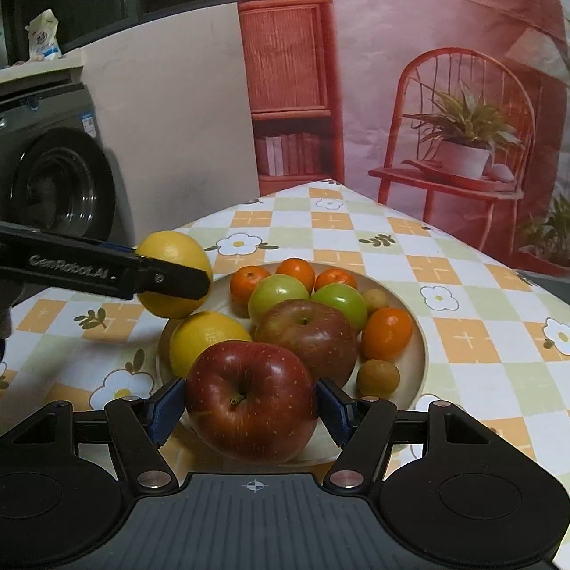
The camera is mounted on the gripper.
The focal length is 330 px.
estimated depth of the plate @ (321, 450):
0.156 meters.
the red apple @ (250, 394) measured width:
0.053 meters.
the lemon @ (204, 329) depth:
0.203 meters.
viewer distance to the red apple @ (250, 394):
0.123 meters.
